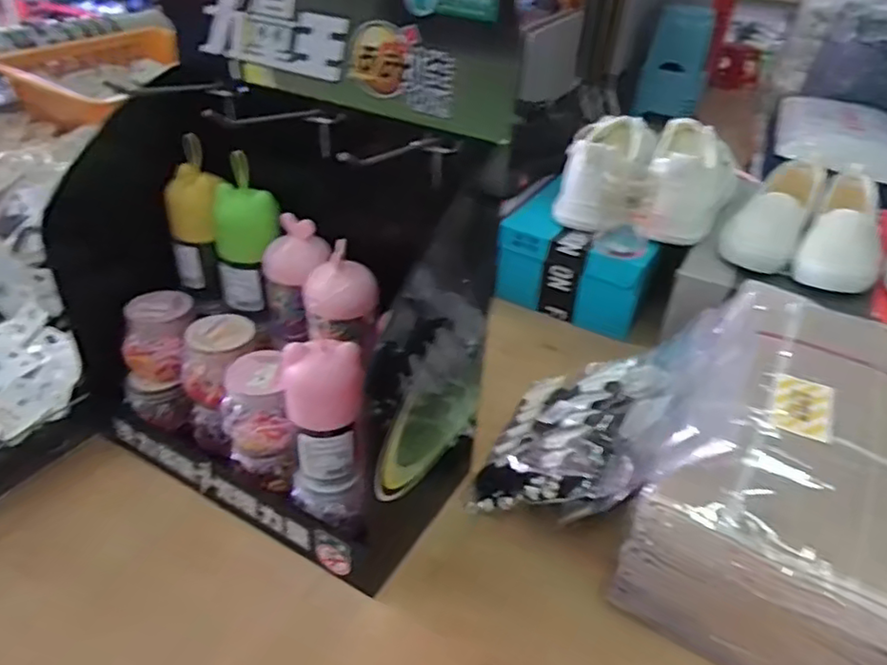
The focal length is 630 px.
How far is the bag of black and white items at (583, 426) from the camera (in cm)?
55.0
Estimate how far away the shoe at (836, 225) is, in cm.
71.9
